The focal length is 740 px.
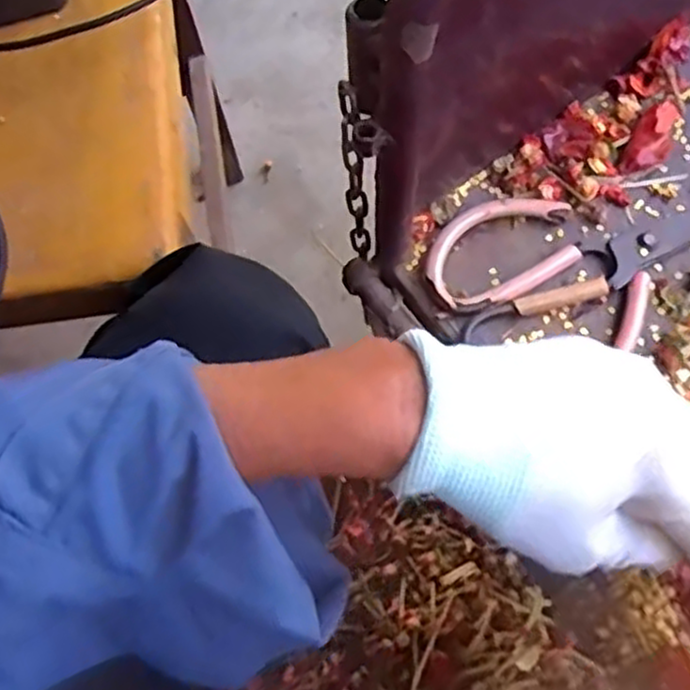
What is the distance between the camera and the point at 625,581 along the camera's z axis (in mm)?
341

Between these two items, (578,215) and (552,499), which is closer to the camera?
(552,499)

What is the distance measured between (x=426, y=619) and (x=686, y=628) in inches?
12.62

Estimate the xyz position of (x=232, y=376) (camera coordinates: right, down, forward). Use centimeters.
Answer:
(-4.3, 0.9, 30.0)

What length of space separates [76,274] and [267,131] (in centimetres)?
59.4

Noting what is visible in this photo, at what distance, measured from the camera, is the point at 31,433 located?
0.947 ft

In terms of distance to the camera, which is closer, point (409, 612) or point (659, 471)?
point (659, 471)

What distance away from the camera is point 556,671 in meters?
0.640

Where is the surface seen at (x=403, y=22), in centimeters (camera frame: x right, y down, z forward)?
(2.1, -11.4, 24.2)

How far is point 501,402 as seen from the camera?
10.54 inches

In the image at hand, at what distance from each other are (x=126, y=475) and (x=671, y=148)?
339mm

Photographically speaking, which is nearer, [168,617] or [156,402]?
[156,402]

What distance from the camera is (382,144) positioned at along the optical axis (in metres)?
0.297

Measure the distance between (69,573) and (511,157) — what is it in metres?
0.296

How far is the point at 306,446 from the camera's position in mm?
268

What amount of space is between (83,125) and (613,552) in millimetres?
365

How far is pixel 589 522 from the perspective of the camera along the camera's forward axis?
26.0 cm

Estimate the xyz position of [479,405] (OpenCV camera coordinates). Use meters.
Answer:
(0.047, 0.018, 0.263)

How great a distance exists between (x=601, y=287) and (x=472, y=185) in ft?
0.300

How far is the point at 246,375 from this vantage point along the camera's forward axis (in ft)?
0.973

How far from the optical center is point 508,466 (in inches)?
9.99

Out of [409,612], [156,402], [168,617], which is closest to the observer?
[156,402]

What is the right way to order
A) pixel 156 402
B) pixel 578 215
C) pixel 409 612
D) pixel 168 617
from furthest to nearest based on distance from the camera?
pixel 409 612, pixel 578 215, pixel 168 617, pixel 156 402
